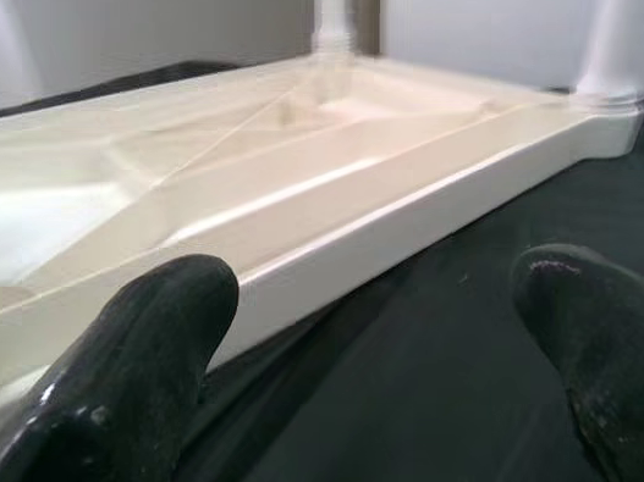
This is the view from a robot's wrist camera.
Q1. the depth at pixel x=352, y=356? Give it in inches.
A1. 7.6 inches

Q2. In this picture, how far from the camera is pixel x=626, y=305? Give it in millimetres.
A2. 73 millimetres

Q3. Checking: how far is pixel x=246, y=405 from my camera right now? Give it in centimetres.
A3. 18.1 centimetres

